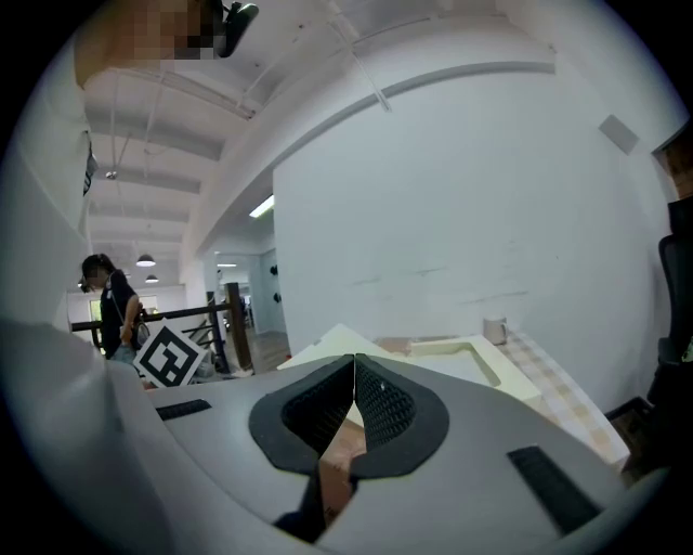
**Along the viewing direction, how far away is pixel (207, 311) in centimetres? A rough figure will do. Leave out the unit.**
151

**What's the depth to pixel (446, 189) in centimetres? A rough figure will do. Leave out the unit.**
60

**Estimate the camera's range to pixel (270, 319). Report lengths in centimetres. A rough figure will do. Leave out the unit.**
459

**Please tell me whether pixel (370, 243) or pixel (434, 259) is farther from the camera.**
pixel (370, 243)

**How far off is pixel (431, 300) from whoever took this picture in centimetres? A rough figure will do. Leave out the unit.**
65

